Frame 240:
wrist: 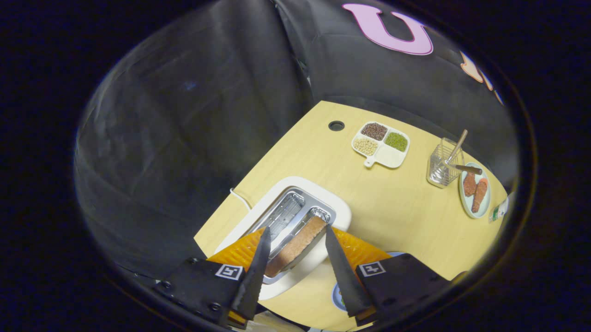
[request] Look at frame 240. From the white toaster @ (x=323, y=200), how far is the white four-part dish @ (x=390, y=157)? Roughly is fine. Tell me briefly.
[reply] Looks like 28 centimeters.
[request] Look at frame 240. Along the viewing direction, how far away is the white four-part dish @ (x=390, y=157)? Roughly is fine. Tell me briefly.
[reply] It's 34 centimeters away.
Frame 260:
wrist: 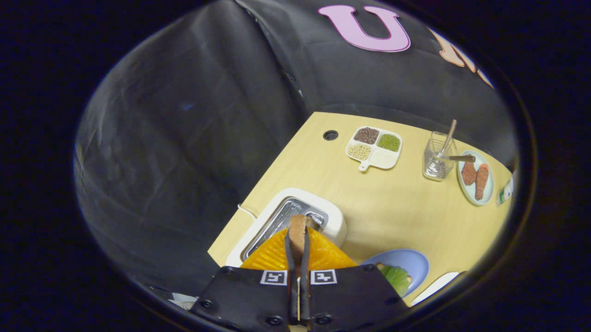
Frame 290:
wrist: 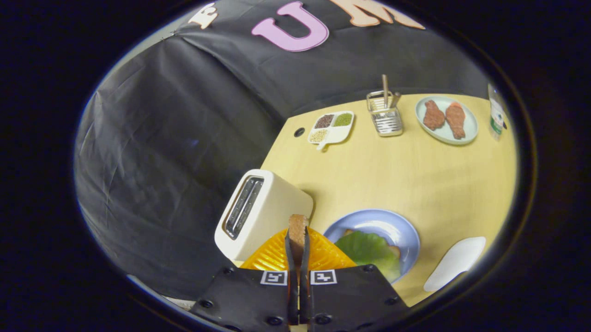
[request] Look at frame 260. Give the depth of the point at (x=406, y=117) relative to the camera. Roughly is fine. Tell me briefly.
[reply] Roughly 50 centimeters from the viewpoint.
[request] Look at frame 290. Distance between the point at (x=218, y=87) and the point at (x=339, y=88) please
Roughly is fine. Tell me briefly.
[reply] The distance is about 65 centimeters.
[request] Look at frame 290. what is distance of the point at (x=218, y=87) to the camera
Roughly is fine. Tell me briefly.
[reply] Somewhere near 63 centimeters.
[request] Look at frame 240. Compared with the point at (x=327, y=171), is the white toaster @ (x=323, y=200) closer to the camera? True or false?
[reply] true
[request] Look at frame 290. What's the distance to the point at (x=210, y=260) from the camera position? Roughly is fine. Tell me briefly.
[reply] I'd say 58 centimeters.
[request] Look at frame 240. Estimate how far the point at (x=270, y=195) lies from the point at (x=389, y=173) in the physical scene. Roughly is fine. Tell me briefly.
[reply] Straight line: 30 centimeters.
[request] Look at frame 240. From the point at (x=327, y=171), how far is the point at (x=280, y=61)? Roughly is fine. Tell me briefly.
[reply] About 60 centimeters, straight-line.
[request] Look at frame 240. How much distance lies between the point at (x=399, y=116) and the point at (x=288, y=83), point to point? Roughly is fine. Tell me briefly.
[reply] Somewhere around 53 centimeters.
